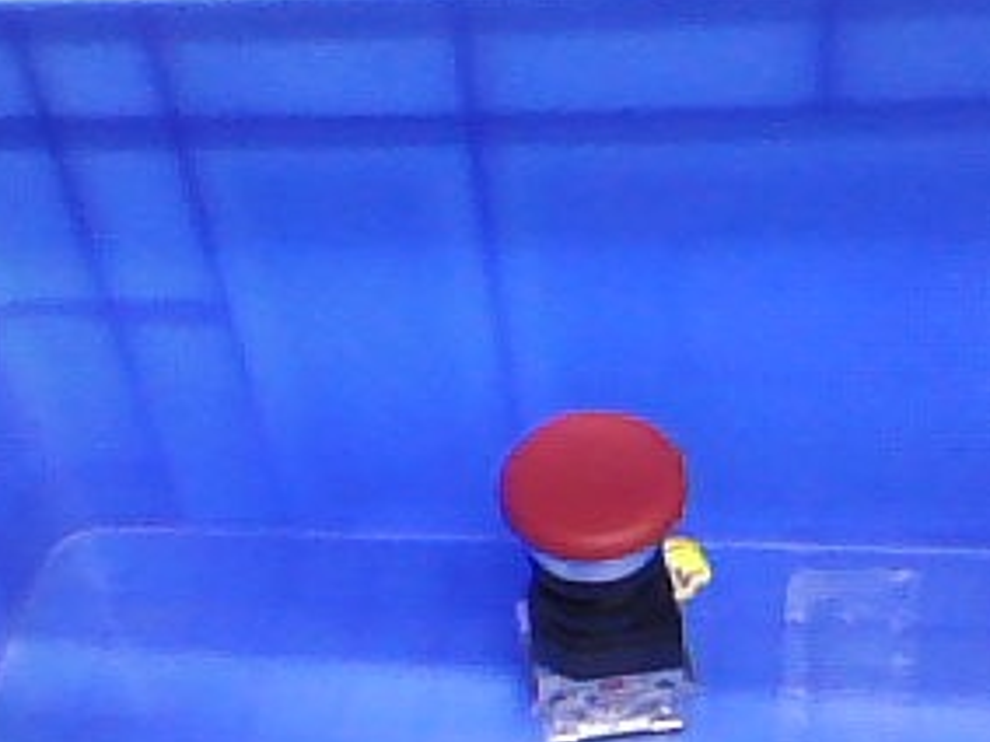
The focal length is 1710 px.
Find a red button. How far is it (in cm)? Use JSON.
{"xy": [596, 477], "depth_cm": 34.0}
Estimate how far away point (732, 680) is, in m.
0.392
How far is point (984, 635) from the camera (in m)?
0.390
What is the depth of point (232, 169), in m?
0.359
